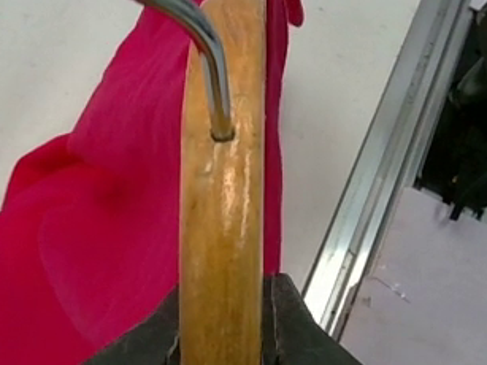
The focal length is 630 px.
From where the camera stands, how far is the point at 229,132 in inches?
3.51

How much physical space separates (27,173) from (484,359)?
396 millimetres

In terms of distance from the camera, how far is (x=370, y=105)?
22.47 inches

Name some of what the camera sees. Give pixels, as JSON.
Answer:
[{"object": "shirt", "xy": [108, 210]}]

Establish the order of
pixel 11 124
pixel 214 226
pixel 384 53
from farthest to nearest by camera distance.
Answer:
pixel 384 53
pixel 11 124
pixel 214 226

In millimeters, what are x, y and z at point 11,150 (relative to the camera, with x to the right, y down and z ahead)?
(-187, -26, 509)

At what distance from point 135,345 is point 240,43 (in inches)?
1.94

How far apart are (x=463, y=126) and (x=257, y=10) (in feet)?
1.677

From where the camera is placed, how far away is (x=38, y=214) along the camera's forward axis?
0.422m

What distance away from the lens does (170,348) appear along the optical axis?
96mm

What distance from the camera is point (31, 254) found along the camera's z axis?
0.416 meters

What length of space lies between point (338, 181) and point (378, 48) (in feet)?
0.471

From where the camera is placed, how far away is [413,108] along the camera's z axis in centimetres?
57.8

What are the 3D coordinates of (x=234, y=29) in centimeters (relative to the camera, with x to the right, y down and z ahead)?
(-0.1, -2.3, 9.6)

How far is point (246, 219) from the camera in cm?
8.8

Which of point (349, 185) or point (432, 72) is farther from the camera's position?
point (432, 72)

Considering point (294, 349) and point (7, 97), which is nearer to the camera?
point (294, 349)

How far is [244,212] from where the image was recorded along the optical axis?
0.290 feet
